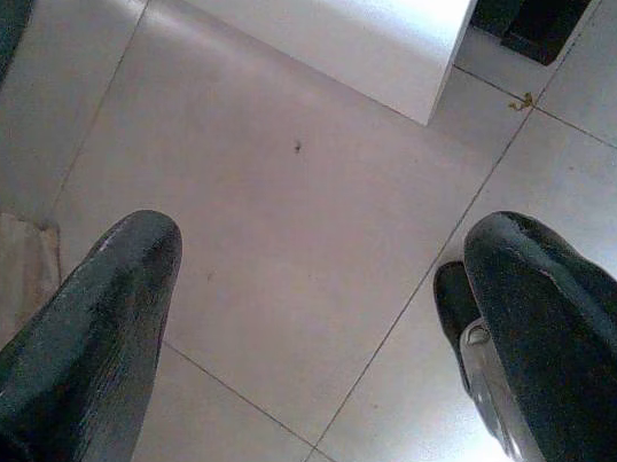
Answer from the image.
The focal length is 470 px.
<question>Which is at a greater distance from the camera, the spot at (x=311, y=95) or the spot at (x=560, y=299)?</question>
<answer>spot at (x=311, y=95)</answer>
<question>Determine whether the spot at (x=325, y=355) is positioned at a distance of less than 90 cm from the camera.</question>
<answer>yes</answer>
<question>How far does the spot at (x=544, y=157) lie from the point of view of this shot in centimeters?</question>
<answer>59.5</answer>
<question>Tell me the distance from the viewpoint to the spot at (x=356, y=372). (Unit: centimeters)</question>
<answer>66.2</answer>
